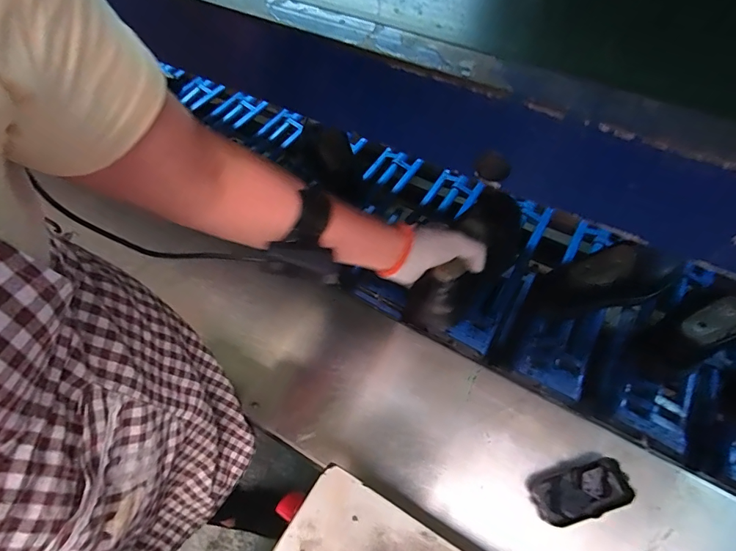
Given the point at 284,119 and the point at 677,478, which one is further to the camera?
the point at 284,119

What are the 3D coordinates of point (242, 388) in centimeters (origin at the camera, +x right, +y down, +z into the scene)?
(-17.6, 15.9, 58.4)

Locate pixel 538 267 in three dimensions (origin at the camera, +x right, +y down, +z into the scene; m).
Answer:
(0.405, -0.020, 0.989)

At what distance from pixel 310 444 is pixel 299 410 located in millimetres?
48

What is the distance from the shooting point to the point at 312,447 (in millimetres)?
540

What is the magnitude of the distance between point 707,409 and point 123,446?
101.4cm

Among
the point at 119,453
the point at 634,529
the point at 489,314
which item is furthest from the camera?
the point at 489,314

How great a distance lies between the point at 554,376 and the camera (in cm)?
61.6

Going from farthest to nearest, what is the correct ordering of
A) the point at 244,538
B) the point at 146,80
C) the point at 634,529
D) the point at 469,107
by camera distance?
the point at 244,538
the point at 634,529
the point at 469,107
the point at 146,80

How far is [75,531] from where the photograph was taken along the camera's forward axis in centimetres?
29.0

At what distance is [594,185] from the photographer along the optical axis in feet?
0.92

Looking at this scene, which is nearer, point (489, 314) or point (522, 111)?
point (522, 111)

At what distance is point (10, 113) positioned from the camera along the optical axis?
0.19 metres

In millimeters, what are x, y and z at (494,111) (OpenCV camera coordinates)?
(85, -109, 279)

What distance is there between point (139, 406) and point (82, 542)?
0.10 meters

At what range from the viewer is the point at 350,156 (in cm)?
81.9

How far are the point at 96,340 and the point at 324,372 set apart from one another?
0.32 metres

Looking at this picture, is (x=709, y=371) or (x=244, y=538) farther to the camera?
(x=244, y=538)

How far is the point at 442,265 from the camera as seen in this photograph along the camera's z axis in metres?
0.51

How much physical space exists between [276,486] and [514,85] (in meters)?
1.15

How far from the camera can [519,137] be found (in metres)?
0.28

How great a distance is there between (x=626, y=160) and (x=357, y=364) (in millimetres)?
431

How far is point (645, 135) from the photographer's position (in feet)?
0.79
